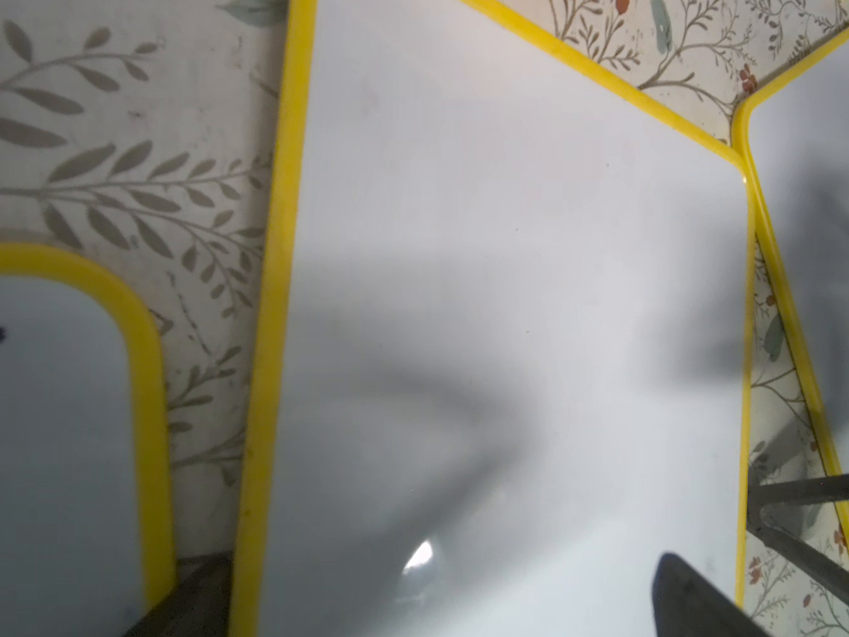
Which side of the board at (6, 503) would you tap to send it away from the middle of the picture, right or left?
Right.
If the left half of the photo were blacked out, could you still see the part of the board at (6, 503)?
No.
